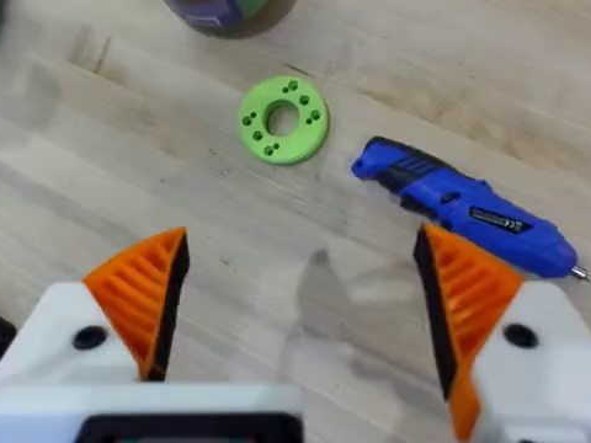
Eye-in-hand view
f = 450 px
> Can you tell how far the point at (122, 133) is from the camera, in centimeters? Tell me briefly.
Maybe 49.1 cm.
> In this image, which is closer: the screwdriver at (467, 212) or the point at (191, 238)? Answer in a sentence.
That would be the screwdriver at (467, 212).
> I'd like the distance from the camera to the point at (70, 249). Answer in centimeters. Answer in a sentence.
I'd say 49.2 cm.
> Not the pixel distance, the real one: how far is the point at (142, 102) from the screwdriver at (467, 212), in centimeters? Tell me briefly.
roughly 35.2 cm
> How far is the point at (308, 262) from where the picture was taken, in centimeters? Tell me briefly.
Roughly 44.6 cm.
